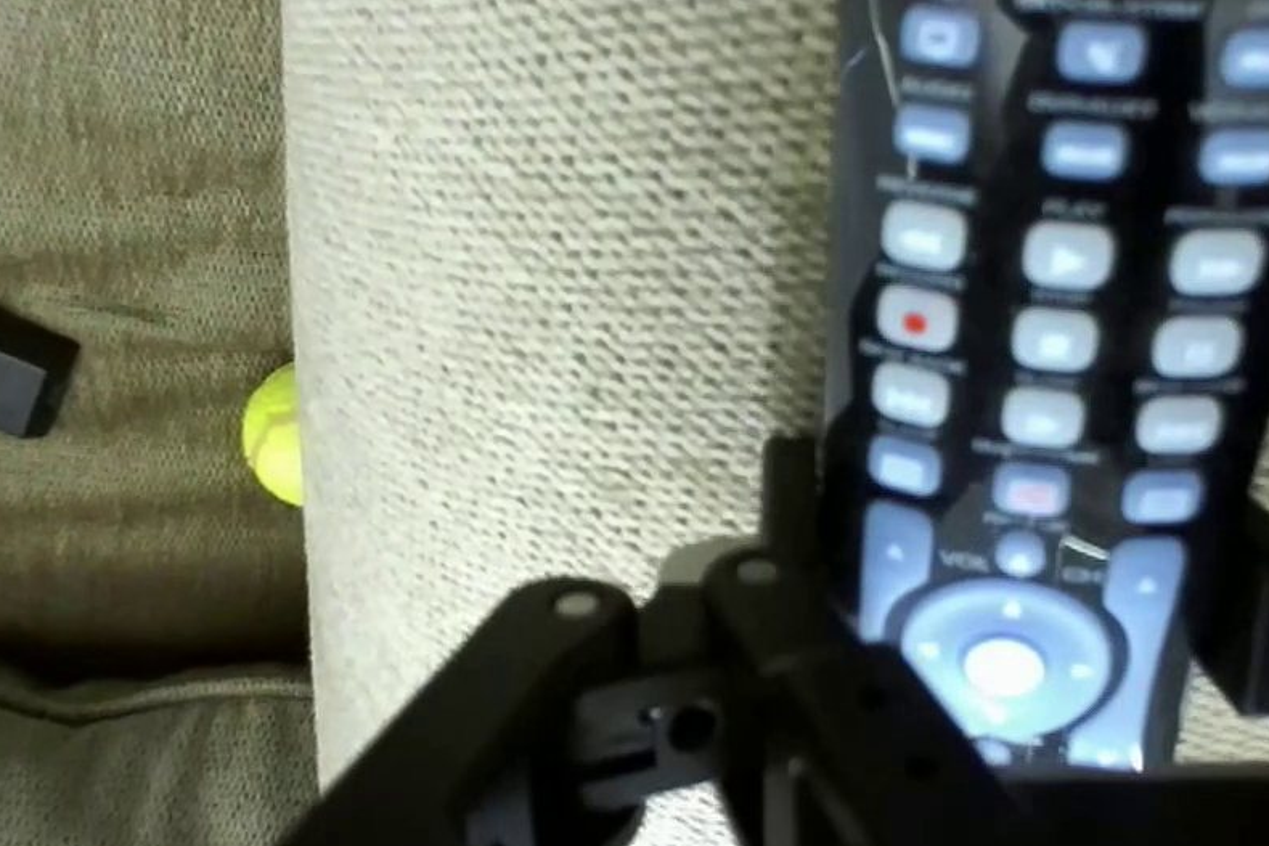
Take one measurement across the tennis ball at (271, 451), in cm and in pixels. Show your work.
Actual size: about 4.8 cm
Opposite edges: (266, 379), (274, 494)
Size in pixels = sqrt((274 - 266)^2 + (494 - 379)^2) = 115 px
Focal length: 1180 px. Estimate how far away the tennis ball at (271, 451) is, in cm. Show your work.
Distance from the camera = focal length * actual size / size in pixels = 1180 * 4.8 / 115 = 49.3 cm
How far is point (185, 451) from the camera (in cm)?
51.2
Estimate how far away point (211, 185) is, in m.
0.45
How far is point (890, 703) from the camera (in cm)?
9.5
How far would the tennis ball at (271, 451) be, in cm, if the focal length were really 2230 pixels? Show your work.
Distance from the camera = focal length * actual size / size in pixels = 2230 * 4.8 / 115 = 93.1 cm
